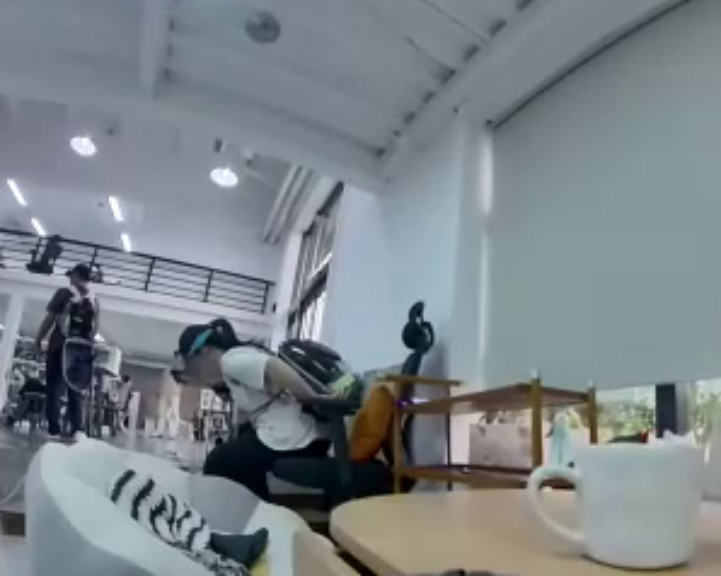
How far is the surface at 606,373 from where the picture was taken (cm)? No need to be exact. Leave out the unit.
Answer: 113
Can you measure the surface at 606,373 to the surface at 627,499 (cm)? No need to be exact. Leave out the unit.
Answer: 122
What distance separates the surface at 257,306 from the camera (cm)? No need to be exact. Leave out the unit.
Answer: 660
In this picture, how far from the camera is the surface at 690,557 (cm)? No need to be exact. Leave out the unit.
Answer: 15
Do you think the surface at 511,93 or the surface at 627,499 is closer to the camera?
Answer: surface at 627,499
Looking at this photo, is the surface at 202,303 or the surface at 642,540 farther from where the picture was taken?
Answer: surface at 202,303
